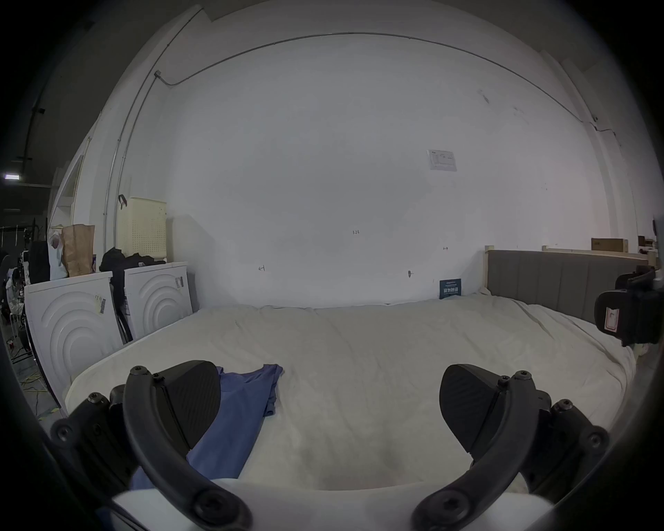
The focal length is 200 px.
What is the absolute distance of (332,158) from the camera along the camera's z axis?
1203mm

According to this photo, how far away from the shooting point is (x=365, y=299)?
1.256 metres

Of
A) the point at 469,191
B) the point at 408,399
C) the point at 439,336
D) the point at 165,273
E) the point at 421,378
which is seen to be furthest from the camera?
the point at 469,191

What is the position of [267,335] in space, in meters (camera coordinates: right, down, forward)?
(-0.274, 0.293, 0.776)

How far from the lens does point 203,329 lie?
791 mm

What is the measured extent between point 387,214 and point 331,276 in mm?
540

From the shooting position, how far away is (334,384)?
45.6 centimetres

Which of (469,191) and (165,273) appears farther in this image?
(469,191)

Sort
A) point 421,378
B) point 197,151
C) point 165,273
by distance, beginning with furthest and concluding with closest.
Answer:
point 197,151, point 165,273, point 421,378

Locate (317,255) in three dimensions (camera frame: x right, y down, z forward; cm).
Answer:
(-9.3, -7.2, 125.9)

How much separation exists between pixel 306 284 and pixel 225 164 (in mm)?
1132

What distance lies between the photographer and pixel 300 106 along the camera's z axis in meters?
1.178

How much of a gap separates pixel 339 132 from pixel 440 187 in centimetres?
80.4

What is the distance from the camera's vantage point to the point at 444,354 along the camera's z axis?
525 millimetres

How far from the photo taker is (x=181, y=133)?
1251 millimetres

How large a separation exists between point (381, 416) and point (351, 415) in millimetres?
64

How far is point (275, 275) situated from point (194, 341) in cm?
70.9

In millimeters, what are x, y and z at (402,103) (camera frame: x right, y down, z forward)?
(541, -1262, 1122)

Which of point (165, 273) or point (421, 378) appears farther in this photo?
point (165, 273)

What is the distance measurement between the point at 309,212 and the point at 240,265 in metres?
0.618

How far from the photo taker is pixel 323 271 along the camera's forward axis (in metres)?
1.263

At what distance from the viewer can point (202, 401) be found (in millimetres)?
60
